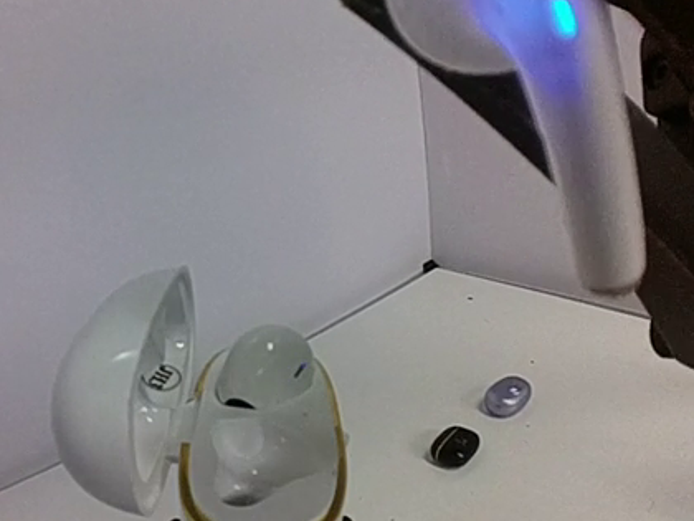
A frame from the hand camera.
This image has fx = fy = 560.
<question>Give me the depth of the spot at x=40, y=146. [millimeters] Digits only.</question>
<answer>543</answer>
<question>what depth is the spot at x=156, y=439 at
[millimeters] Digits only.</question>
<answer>77</answer>
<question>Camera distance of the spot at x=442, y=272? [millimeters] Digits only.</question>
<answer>1073</answer>
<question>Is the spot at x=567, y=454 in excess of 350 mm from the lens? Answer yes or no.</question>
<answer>yes</answer>
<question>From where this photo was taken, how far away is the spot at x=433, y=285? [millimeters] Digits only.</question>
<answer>1026</answer>
